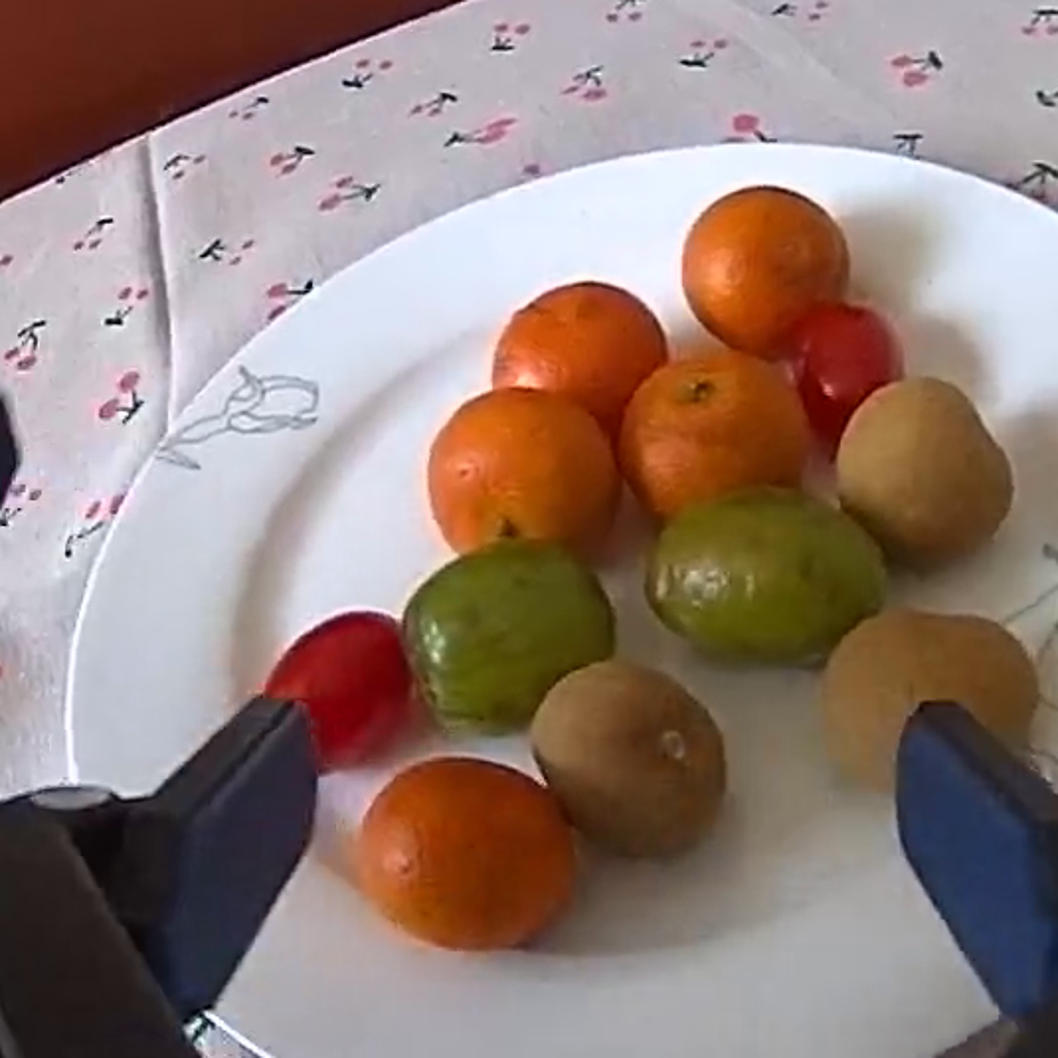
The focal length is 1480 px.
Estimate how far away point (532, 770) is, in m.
0.22
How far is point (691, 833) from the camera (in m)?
0.20
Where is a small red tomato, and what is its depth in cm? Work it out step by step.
Position in the image: (349, 673)
Opposite edges: (309, 629), (391, 736)
Size in the image = sqrt((391 - 309)^2 + (736 - 629)^2) = 135 px
True size ≈ 2.1 cm
Distance = focal length * true size / size in the image = 1480 * 2.1 / 135 = 23.0 cm
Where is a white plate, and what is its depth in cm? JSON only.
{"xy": [756, 975], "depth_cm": 18.4}
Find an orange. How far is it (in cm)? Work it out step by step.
Position in the image: (459, 843)
Opposite edges: (356, 853), (574, 853)
Size in the image = 574 - 356 = 218 px
True size ≈ 3.0 cm
Distance = focal length * true size / size in the image = 1480 * 3.0 / 218 = 20.4 cm
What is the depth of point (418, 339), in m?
0.29
